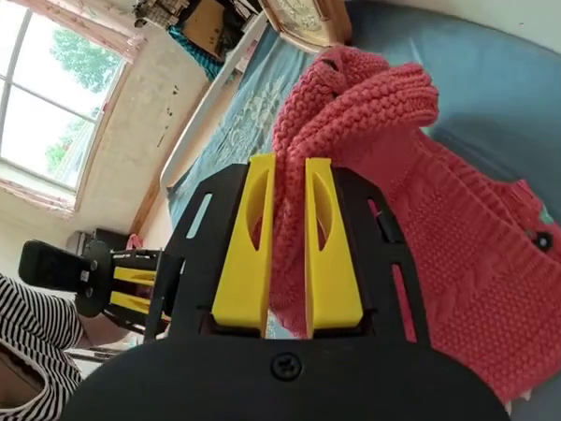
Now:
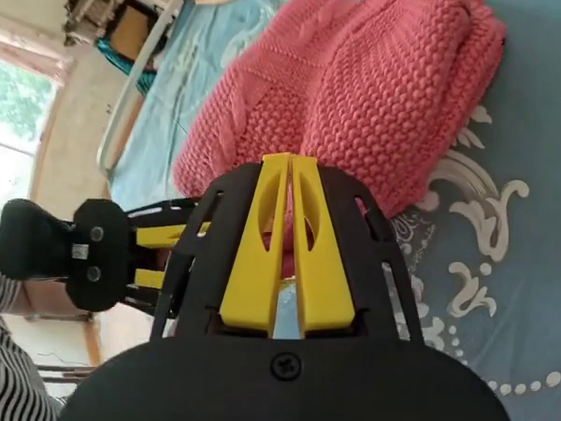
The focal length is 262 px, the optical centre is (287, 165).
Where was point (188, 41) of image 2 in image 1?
[268, 85]
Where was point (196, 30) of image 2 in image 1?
[279, 75]
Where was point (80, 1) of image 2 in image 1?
out of view
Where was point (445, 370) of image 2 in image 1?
on the gripper
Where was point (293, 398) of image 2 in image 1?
on the gripper
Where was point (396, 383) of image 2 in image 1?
on the gripper
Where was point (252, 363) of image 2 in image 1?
on the gripper
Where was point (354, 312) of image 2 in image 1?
on the gripper
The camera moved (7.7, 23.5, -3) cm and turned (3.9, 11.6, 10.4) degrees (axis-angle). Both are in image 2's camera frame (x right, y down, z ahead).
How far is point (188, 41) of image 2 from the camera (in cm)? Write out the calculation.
In image 1: (268, 85)
Lens distortion: too large to triangulate
Depth by eye ≈ 74.8 cm
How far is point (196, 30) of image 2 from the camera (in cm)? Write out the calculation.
In image 1: (279, 75)
Lens distortion: too large to triangulate
Depth by eye ≈ 72.8 cm
